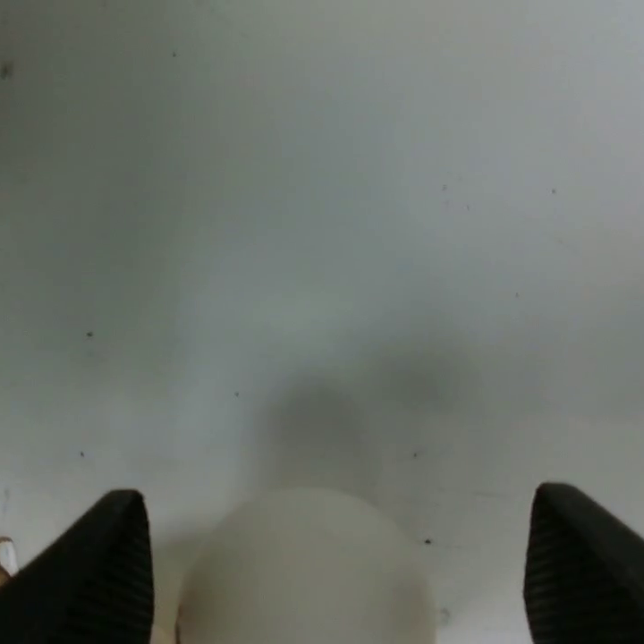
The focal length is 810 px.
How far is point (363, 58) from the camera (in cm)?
14.4
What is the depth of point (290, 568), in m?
0.15
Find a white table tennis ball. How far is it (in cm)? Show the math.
Location: (306, 575)
Edge pixels: (192, 566), (420, 566)
Size in pixels = 420 - 192 = 228 px
True size ~ 4.1 cm
Distance = focal length * true size / size in pixels = 810 * 4.1 / 228 = 14.6 cm
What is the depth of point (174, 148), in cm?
14.3
